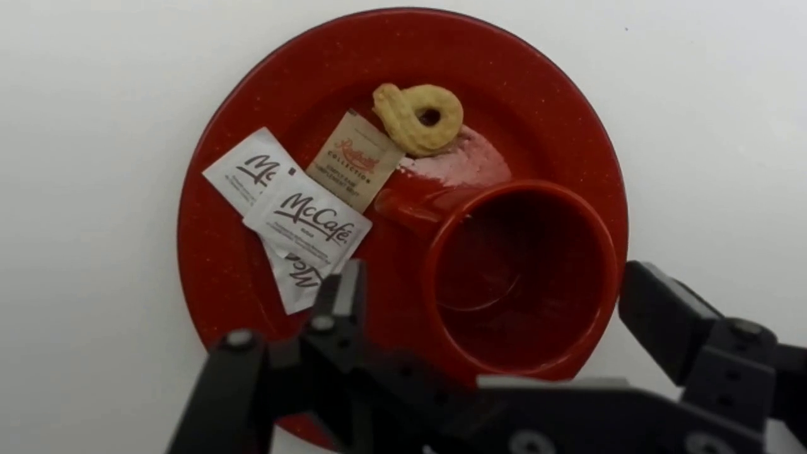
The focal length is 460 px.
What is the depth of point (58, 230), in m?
0.257
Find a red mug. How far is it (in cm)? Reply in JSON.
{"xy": [519, 272], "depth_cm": 28.9}
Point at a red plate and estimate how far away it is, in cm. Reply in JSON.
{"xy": [407, 48], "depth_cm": 26.0}
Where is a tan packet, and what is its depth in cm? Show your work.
Pixel: (351, 168)
Edge pixels: (333, 193), (378, 130)
Apparent size = √((378 − 333)² + (193 − 130)²) = 77 px
Physical size ≈ 4.5 cm
Depth = focal length × physical size ÷ apparent size = 460 × 4.5 ÷ 77 = 26.9 cm
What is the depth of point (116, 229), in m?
0.261
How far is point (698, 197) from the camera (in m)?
0.311
